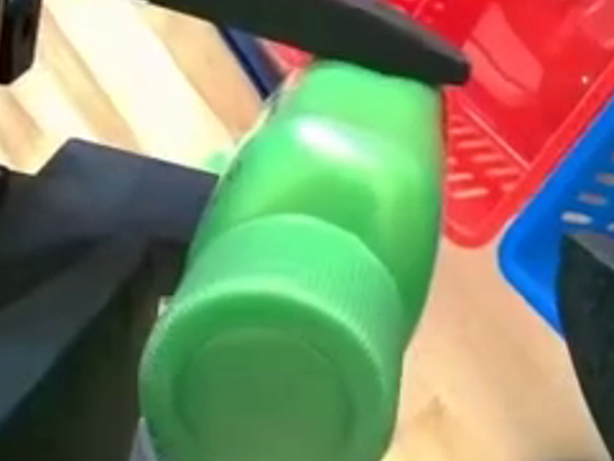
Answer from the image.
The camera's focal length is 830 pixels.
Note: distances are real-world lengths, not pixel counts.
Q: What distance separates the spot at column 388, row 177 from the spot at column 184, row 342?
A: 2.9 cm
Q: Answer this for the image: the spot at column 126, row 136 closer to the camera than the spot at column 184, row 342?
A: No
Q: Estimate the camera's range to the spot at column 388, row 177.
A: 8.7 cm
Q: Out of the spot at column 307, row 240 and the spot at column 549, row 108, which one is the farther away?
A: The spot at column 549, row 108
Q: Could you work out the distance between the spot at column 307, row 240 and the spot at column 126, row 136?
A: 37.0 cm
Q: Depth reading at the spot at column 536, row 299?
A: 21.6 cm
